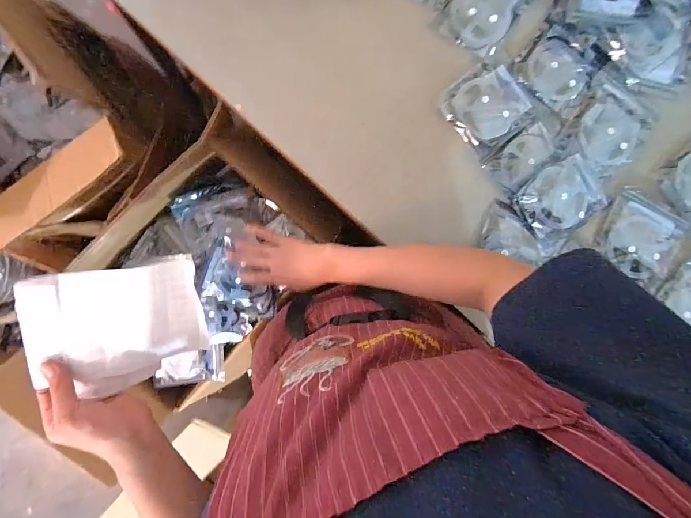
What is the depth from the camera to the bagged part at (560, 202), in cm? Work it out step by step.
Opposite edges: (526, 223), (593, 172)
Actual size parallel to the image plane ≈ 13.4 cm
Apparent size = √((593 - 526)² + (223 - 172)²) = 84 px
Focal length ≈ 350 px
Distance = focal length × actual size / apparent size = 350 × 13.4 / 84 = 55.8 cm
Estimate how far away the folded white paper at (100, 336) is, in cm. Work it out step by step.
Opposite edges: (22, 343), (204, 315)
Actual size parallel to the image plane ≈ 21.4 cm
Apparent size = √((204 - 22)² + (343 - 315)²) = 184 px
Distance = focal length × actual size / apparent size = 350 × 21.4 / 184 = 40.7 cm
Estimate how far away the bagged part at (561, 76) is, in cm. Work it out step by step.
Opposite edges: (587, 36), (534, 97)
Actual size parallel to the image plane ≈ 13.0 cm
Apparent size = √((587 - 534)² + (97 - 36)²) = 81 px
Distance = focal length × actual size / apparent size = 350 × 13.0 / 81 = 56.2 cm
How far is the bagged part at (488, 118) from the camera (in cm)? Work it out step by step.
Opposite edges: (458, 133), (517, 80)
Actual size parallel to the image plane ≈ 12.7 cm
Apparent size = √((517 - 458)² + (133 - 80)²) = 79 px
Distance = focal length × actual size / apparent size = 350 × 12.7 / 79 = 56.3 cm
